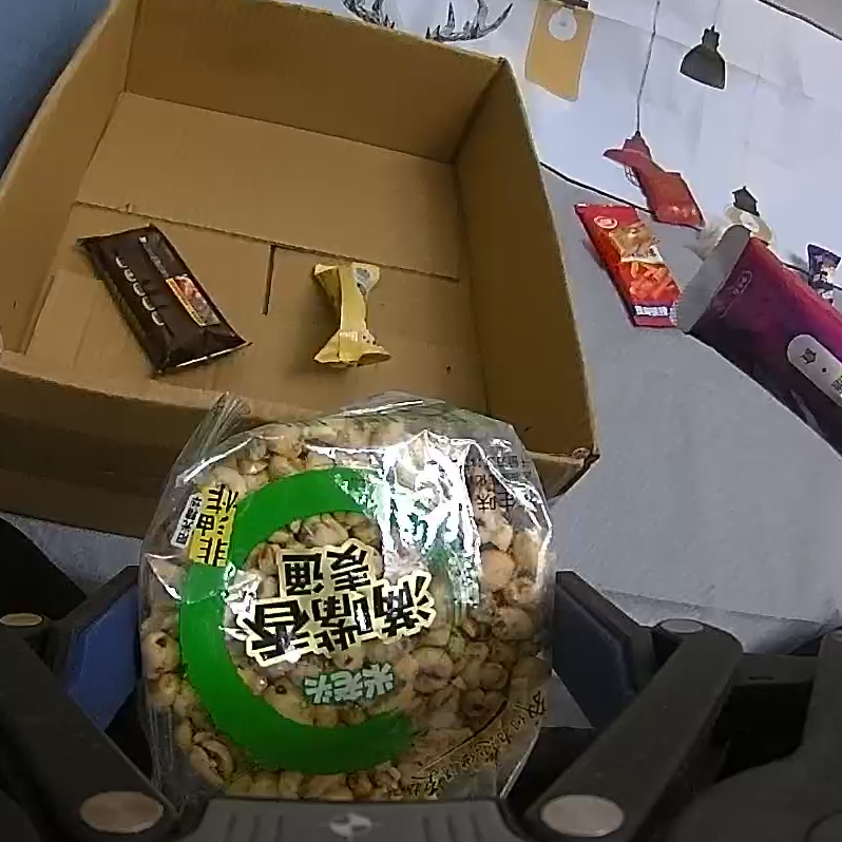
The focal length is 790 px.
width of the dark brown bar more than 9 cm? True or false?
False.
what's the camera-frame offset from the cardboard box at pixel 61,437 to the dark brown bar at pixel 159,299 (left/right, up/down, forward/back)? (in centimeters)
1.5 cm right, then 7.0 cm up, then 10.7 cm forward.
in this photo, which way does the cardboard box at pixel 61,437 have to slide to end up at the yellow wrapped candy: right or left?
Right.
